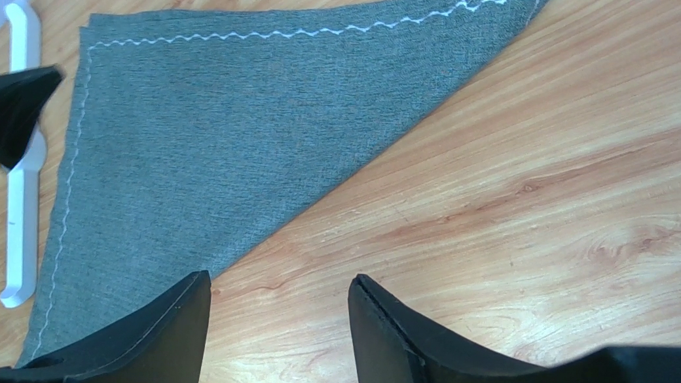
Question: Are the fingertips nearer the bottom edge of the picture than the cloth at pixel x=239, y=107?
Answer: Yes.

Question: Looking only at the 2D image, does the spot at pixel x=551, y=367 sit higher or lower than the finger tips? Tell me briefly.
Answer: The spot at pixel x=551, y=367 is lower in the 2D image.

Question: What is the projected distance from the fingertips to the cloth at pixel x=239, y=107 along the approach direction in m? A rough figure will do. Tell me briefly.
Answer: About 0.25 meters, forward only.

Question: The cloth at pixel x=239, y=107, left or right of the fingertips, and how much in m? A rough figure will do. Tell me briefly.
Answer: 0.04 meters left, approximately.

